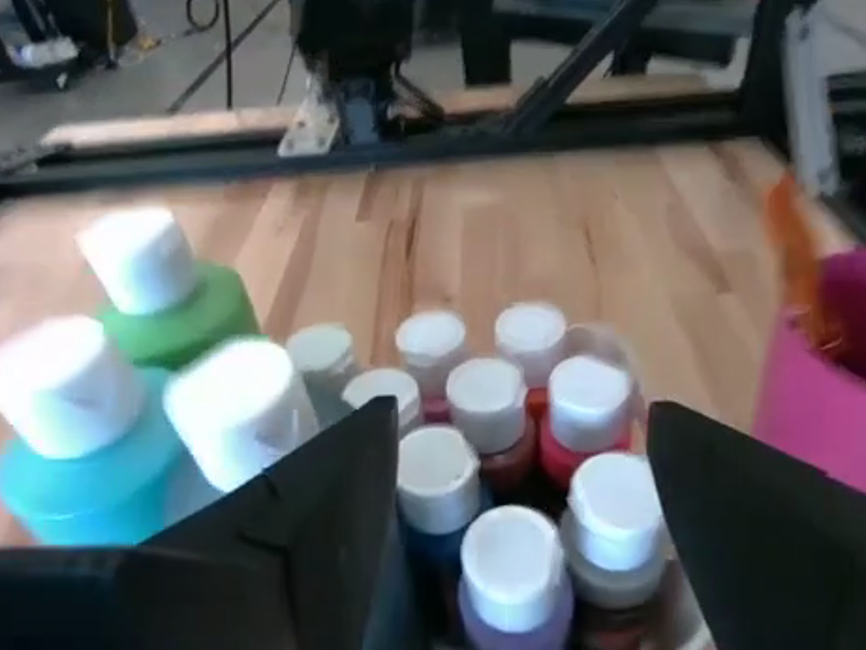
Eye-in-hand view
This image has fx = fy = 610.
Question: Question for the scene: gripper goes 4.1 centimetres ahead in its facing direction — is the white cap located at 61,386 still beyond it?
Answer: No

Question: Work out how far left or right the white cap located at 61,386 is from the claw. No need to be exact. Write numbers in words.
Answer: Left: ten centimetres

Question: Give the vertical distance between the gripper's pointing direction and the purple bottle located at 515,590 in the hand-mounted camera view. No need to be exact. Write numbers in words.
Answer: Down: six centimetres

